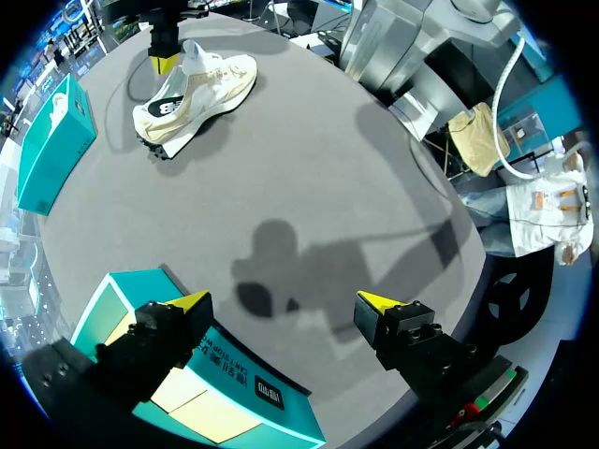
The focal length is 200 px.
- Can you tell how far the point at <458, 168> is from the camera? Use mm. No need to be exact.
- 1280 mm
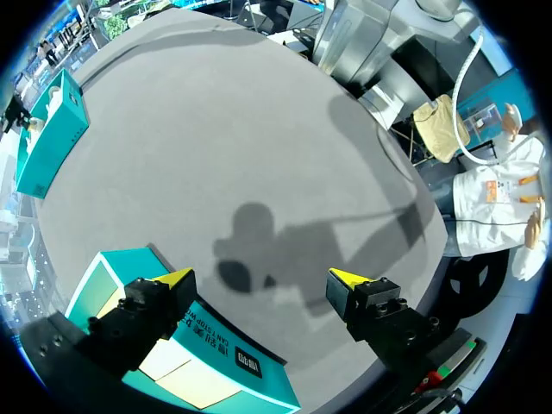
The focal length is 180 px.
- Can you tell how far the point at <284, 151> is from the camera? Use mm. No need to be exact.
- 347 mm
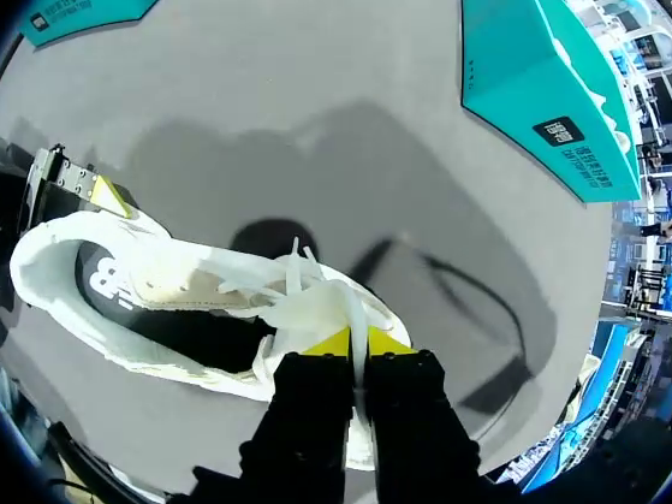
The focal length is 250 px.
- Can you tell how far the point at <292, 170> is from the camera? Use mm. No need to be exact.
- 197 mm
